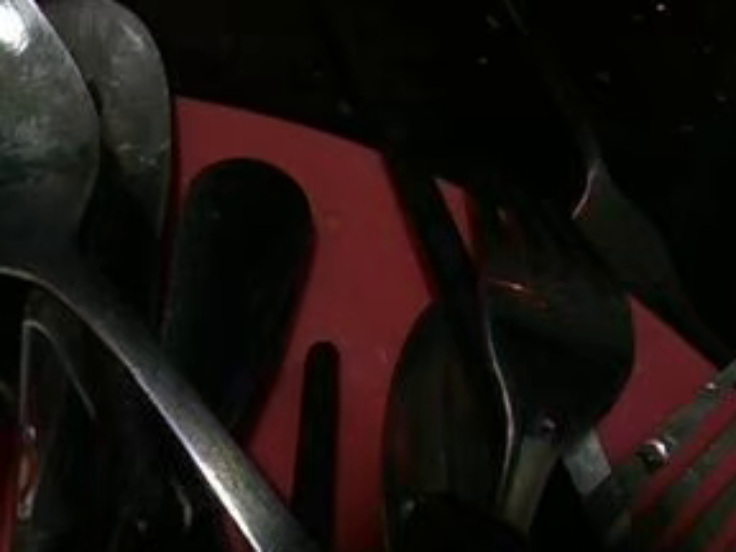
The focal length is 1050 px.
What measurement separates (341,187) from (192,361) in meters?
0.044

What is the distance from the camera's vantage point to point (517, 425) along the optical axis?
127 millimetres

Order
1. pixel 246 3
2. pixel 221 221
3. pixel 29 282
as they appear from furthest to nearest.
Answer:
pixel 246 3 → pixel 221 221 → pixel 29 282

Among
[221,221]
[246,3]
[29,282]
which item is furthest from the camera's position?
[246,3]

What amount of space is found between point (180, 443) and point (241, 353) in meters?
0.032

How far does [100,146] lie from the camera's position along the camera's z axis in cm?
14.2

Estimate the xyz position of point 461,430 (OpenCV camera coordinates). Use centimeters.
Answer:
(1.1, 1.9, 12.9)

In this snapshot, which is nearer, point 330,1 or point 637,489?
point 637,489

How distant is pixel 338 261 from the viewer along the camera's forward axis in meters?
0.162

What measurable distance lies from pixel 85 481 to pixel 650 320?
0.317 ft

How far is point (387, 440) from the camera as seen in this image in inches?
5.48

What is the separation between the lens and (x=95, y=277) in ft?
0.408

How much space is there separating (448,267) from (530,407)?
0.030 m

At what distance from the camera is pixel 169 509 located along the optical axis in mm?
113

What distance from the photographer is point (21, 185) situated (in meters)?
0.132

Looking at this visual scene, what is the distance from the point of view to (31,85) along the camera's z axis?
0.457 ft

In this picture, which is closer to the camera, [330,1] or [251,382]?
[251,382]

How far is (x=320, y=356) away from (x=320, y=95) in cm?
8.9

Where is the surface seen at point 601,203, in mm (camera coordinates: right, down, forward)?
(46, -14, 224)

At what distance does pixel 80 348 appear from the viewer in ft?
0.385

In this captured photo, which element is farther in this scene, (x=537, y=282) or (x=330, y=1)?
(x=330, y=1)

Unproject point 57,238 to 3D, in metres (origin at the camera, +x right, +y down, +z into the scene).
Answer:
(-0.038, -0.005, 0.127)

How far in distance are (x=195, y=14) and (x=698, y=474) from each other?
0.461 ft
